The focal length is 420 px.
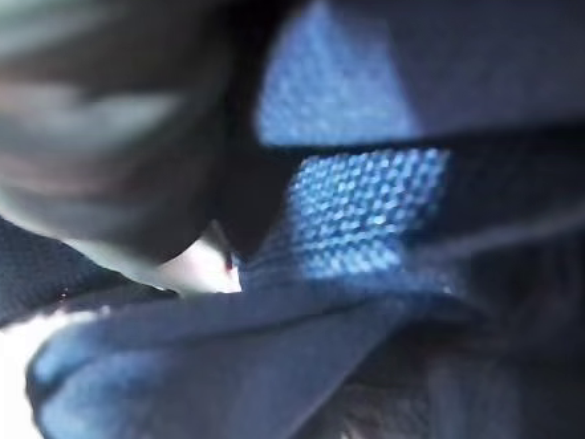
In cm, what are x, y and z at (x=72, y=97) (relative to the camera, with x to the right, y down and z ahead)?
(-2.6, -1.4, 5.0)

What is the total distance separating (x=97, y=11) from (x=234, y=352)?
43 mm

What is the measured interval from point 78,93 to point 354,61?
0.04 meters

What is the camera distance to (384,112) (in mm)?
61

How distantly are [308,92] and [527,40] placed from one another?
0.03 m

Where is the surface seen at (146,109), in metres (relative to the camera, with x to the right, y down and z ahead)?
(-0.018, -0.014, 0.054)

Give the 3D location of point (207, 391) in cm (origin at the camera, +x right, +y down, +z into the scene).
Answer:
(-1.2, 2.4, 5.6)

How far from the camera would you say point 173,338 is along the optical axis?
0.06 meters

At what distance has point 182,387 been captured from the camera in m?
0.06

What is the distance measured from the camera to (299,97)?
6.3 cm

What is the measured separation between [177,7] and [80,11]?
1.0 centimetres

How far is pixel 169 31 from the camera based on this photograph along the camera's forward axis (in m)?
0.05

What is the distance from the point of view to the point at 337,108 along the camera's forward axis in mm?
63

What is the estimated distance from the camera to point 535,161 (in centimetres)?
5.9

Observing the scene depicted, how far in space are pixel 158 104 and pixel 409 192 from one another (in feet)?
0.12

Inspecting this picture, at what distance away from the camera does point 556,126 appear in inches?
2.30

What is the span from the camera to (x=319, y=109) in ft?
0.21

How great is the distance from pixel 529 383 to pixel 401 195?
0.03 meters
